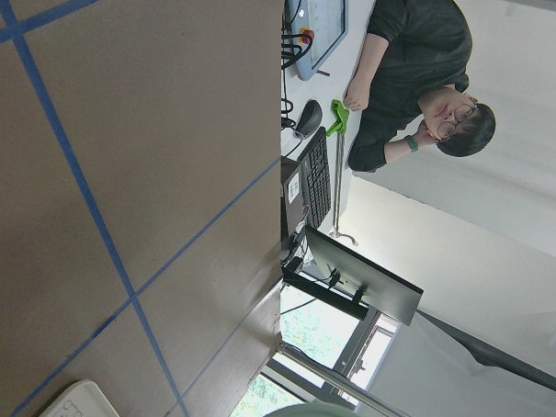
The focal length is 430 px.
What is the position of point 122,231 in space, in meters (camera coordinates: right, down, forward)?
(-0.201, 0.029, 0.551)

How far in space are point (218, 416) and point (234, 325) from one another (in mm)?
343

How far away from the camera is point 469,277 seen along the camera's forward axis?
2542 mm

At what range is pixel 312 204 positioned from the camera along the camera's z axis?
141.3 centimetres

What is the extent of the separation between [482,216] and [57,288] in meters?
2.234

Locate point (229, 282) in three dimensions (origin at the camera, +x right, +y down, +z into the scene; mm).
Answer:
(-102, 155, 890)

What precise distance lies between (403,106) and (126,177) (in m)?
1.226

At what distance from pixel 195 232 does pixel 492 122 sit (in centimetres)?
112.9

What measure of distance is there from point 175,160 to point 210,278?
0.301 metres

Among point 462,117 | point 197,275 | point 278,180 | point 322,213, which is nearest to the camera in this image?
point 197,275

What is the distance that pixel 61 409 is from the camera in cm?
58.4

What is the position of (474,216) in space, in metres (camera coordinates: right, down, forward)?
(1.052, 0.042, 2.283)

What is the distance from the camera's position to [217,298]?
0.869 metres

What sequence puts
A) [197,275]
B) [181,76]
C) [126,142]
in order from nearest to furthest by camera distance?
[126,142], [181,76], [197,275]

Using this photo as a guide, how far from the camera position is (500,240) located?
224.4 cm

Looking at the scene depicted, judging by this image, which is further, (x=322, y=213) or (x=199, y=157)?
(x=322, y=213)

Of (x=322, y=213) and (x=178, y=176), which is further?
(x=322, y=213)

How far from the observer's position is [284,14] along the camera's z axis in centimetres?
83.2

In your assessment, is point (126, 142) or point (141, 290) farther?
point (141, 290)

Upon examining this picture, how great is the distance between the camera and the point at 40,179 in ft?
1.383

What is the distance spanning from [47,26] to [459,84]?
54.77 inches

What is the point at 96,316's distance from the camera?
57.4cm

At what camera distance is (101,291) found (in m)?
0.563
